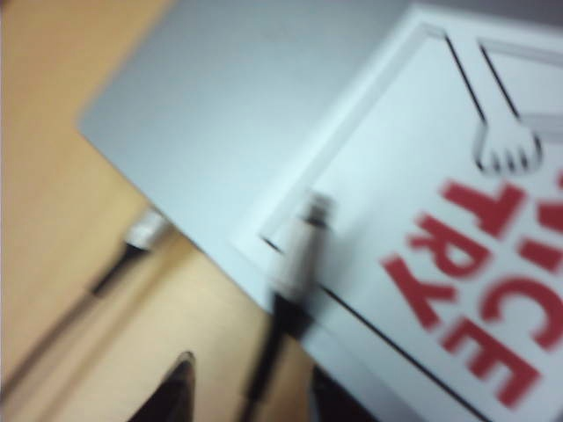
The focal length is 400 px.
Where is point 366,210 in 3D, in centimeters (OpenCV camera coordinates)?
(2.0, 0.0, 10.1)

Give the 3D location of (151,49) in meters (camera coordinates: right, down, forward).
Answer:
(-0.065, -0.077, 0.190)

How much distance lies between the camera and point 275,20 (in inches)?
6.04

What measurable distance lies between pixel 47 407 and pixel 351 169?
0.150 meters

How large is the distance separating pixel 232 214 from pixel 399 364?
2.54 inches

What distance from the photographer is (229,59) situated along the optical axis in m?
0.158

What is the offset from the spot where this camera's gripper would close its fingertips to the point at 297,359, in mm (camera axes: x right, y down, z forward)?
(12, 5, 21)

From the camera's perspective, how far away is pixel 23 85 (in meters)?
0.315

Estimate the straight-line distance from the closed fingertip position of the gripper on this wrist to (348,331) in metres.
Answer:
0.026

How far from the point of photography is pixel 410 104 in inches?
4.27

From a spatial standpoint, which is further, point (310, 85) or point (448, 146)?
point (310, 85)

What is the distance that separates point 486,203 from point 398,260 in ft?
0.075

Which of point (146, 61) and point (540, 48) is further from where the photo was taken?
point (146, 61)

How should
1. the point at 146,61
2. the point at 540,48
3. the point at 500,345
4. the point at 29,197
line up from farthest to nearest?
the point at 29,197 → the point at 146,61 → the point at 540,48 → the point at 500,345

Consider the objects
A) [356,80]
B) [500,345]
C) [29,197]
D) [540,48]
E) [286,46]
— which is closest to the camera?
[500,345]

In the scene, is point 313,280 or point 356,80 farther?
point 356,80

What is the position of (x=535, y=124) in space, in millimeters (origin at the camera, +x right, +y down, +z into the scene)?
(56, -20, 91)

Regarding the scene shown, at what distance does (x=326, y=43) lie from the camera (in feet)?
0.442

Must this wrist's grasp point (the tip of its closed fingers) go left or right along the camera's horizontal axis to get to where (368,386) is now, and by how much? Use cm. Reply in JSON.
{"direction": "right", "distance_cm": 2.6}

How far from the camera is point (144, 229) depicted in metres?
0.151

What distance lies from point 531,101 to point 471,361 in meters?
0.061

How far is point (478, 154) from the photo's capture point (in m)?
0.094

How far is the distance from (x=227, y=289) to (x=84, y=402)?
0.230 ft

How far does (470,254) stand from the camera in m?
0.085

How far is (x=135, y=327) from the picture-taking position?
15.1 centimetres

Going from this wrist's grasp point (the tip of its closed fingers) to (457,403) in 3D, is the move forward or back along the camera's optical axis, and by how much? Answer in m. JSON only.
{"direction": "back", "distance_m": 0.020}

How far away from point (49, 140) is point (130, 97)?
106mm
